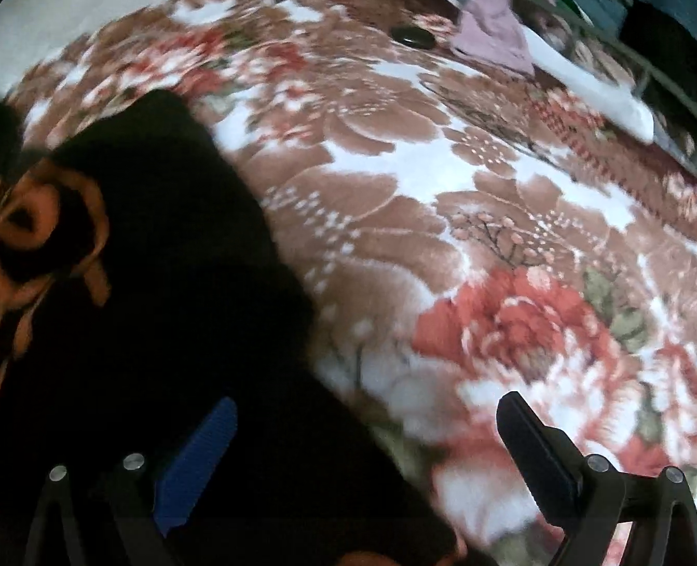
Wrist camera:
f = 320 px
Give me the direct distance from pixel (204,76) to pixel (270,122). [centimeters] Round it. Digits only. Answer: 16
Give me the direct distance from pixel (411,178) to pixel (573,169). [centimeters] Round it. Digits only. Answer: 24
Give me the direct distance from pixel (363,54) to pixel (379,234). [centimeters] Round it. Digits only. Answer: 37
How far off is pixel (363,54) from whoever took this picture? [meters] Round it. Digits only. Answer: 0.38
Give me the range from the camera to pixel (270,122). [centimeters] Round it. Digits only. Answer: 25
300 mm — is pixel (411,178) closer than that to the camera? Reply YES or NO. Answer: YES
